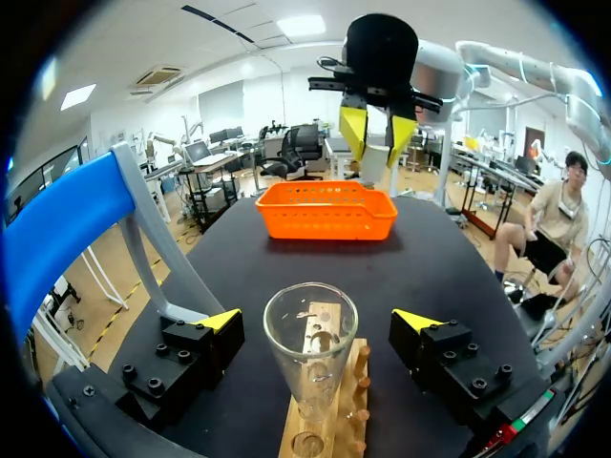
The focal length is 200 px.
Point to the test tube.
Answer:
(310, 353)

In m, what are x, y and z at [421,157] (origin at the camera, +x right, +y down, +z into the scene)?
(2.373, -1.803, 3.838)

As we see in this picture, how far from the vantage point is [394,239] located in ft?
1.40

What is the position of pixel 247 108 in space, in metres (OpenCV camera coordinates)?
(-1.812, -3.494, 4.405)

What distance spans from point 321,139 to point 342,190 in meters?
3.24

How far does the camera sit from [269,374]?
20.1cm

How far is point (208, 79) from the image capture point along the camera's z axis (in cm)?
316.3

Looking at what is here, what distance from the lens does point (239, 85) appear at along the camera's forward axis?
158.46 inches

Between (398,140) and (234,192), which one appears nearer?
(398,140)

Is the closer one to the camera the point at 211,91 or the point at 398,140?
the point at 398,140

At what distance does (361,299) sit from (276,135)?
13.402ft

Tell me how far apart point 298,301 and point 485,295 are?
358mm

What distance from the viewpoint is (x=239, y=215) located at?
1.875 ft

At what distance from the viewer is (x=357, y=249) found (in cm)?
40.4

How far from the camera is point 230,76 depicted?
11.330 ft

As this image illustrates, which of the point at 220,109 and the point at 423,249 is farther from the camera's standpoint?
the point at 220,109

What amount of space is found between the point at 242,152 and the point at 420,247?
7.437 feet

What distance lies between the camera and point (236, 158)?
1.95m
